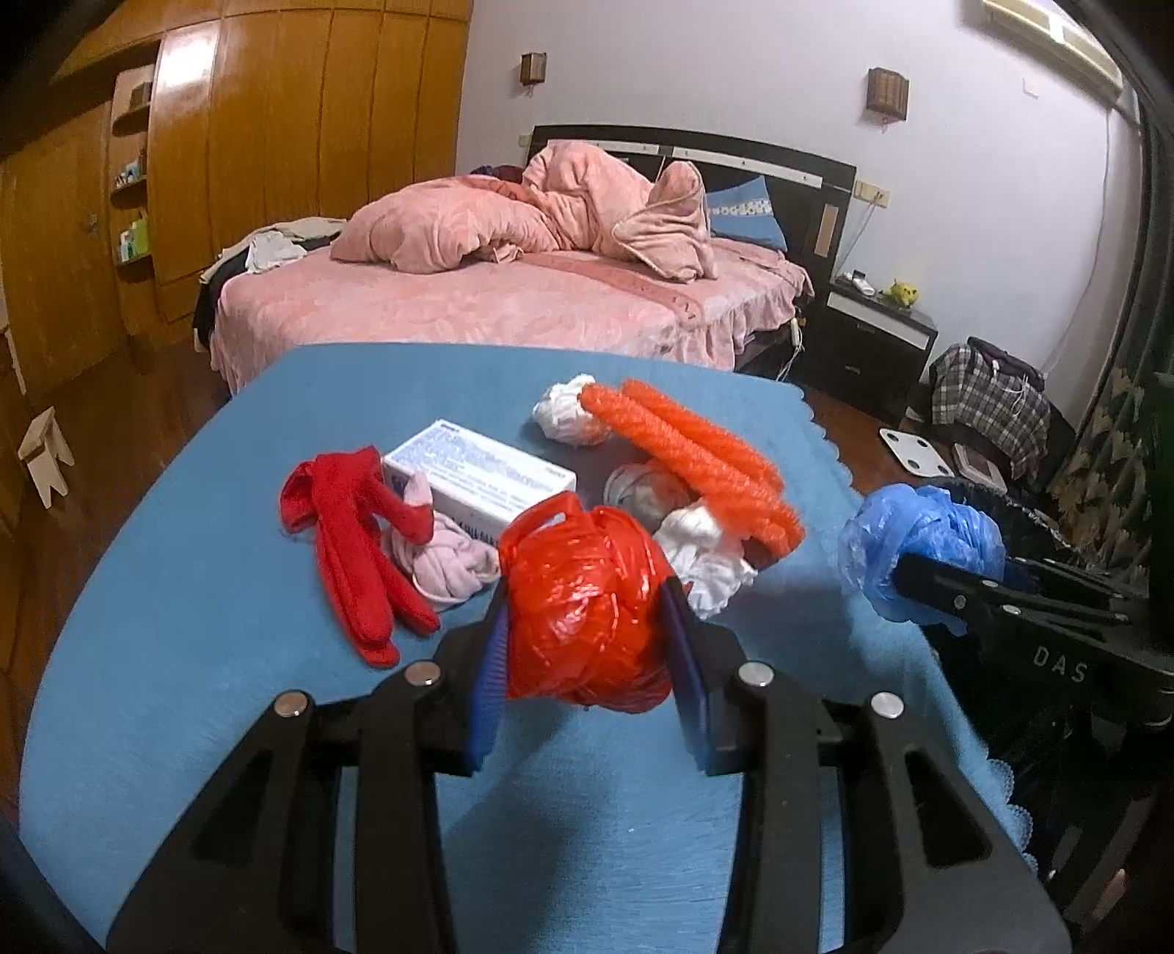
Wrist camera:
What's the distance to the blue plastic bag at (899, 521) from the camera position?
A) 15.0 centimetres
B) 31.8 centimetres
A
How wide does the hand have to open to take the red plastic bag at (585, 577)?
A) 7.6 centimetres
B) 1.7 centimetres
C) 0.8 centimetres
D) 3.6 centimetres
D
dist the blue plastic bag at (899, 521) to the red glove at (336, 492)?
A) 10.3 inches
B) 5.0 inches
A
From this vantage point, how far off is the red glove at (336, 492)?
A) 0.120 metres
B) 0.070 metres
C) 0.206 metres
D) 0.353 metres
C
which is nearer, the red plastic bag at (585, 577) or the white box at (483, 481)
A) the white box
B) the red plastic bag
B
